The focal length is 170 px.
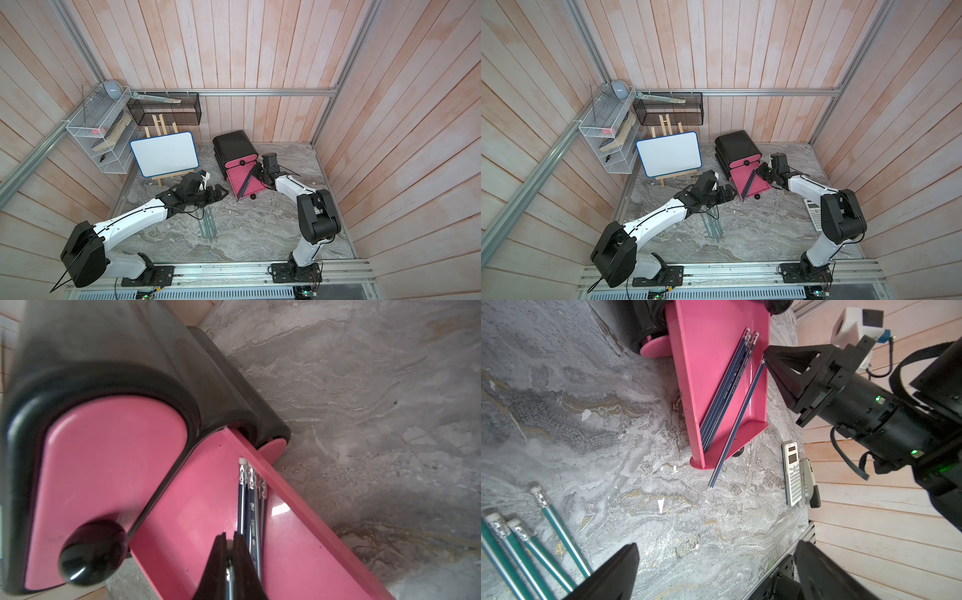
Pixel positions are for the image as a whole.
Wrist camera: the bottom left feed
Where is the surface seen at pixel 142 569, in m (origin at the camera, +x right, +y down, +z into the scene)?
(-0.091, 0.117, 0.173)

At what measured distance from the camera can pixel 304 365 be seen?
179 millimetres

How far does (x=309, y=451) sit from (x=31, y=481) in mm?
189

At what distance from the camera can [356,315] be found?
15.2cm

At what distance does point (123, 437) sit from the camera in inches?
2.71

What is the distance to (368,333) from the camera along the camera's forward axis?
5.73 inches

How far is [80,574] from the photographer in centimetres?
8.6

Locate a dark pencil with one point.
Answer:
[228, 574]

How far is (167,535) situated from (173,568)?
0.033 metres

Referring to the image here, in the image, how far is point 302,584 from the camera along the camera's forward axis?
0.424 feet

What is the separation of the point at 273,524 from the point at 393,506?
9.3 centimetres

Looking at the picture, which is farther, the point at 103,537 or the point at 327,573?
the point at 327,573

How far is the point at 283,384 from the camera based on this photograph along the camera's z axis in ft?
0.632

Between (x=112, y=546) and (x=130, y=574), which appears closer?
(x=112, y=546)

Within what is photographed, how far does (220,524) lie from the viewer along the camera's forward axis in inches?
6.10

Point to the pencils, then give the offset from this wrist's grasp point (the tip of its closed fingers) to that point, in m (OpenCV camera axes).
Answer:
[251, 507], offset (0.015, -0.008, 0.034)

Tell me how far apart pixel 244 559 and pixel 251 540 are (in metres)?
0.067

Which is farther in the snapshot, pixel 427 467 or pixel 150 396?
pixel 427 467

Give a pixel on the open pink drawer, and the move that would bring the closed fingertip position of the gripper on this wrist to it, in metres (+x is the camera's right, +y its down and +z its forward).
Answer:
(194, 507), offset (-0.036, 0.004, 0.070)

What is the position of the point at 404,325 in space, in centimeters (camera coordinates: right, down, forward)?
(13.6, -9.0, 13.1)
